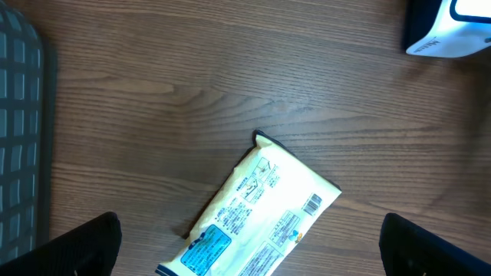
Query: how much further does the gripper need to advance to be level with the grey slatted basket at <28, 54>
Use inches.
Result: approx. 7.7 inches
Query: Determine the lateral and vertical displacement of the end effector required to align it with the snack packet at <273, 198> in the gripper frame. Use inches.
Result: right: 1.4 inches / down: 5.3 inches
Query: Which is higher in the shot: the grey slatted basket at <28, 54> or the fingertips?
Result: the grey slatted basket at <28, 54>
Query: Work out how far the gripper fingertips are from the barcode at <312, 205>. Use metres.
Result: approx. 0.233 metres
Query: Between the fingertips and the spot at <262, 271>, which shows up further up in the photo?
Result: the fingertips
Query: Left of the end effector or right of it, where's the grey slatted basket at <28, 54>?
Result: left
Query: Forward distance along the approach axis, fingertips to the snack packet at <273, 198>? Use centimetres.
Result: approx. 18.2 centimetres
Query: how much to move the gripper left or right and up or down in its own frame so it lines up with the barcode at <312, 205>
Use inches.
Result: right: 3.2 inches / down: 5.4 inches
